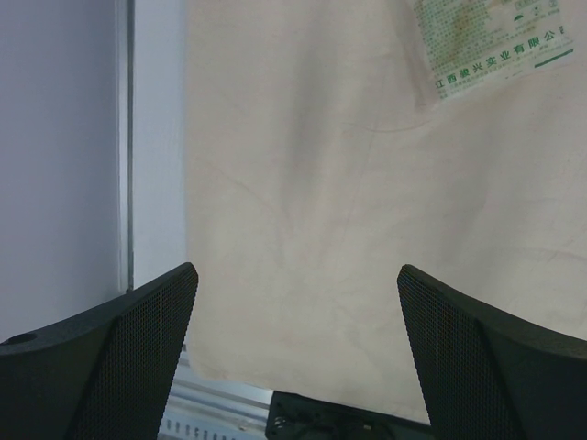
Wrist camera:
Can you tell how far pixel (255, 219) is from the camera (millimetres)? 309
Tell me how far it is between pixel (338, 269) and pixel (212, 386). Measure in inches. 7.9
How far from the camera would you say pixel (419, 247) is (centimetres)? 29.0
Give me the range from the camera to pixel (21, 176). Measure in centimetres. 26.3
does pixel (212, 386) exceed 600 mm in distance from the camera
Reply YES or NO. NO
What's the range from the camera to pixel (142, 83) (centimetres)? 28.9
